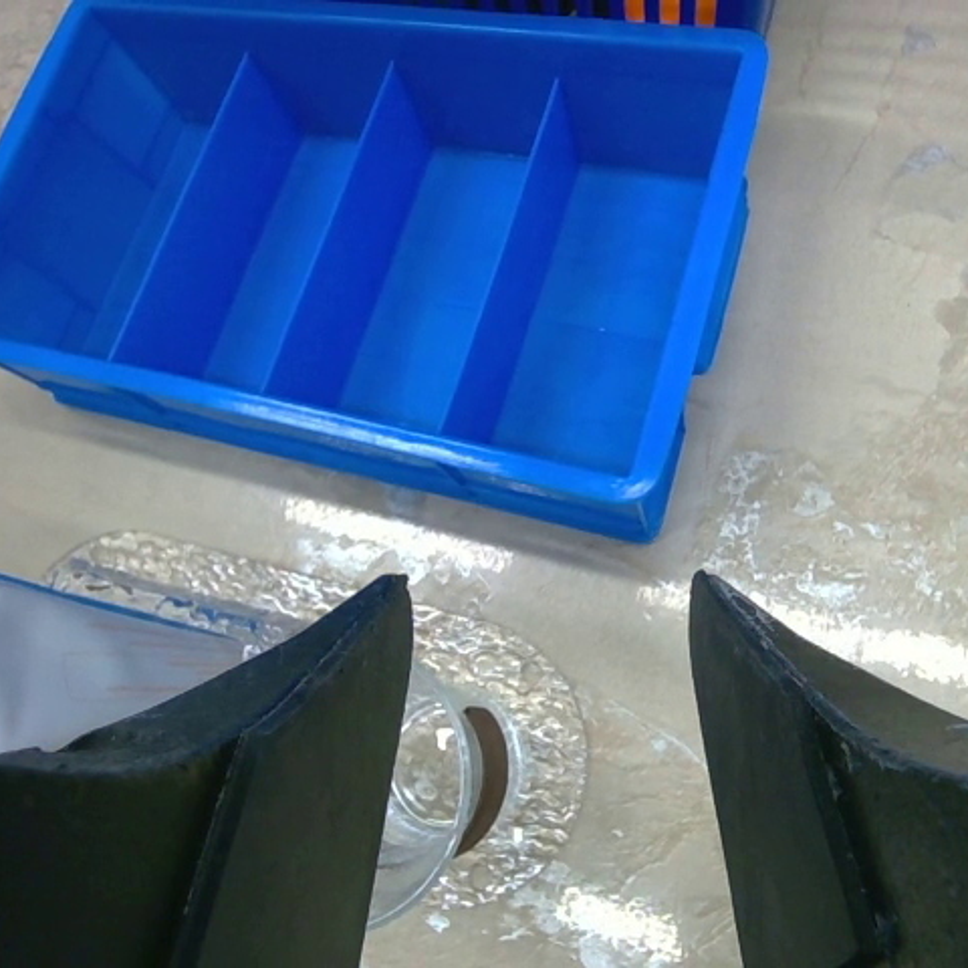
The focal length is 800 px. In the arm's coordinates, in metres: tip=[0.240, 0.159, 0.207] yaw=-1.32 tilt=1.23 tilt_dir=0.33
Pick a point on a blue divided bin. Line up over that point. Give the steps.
Blue divided bin: at (392, 243)
Where the gripper would land: (648, 695)
Gap right in the picture ≈ -0.119 m
Gap up in the picture ≈ 0.222 m
Picture right, in the arm's axes = (cos(yaw), sin(yaw)) = (cos(-1.32), sin(-1.32)) = (0.248, -0.969)
Picture up, in the arm's axes = (-sin(yaw), cos(yaw)) = (0.969, 0.248)
Move = gap right · picture right + gap up · picture up = -0.119 · (0.248, -0.969) + 0.222 · (0.969, 0.248) = (0.186, 0.170) m
New position = tip + move = (0.240, 0.159) + (0.186, 0.170) = (0.426, 0.329) m
Distance to move = √(0.186² + 0.170²) = 0.252 m
Lined up already (within 0.02 m)? 0.252 ≥ 0.02, so no
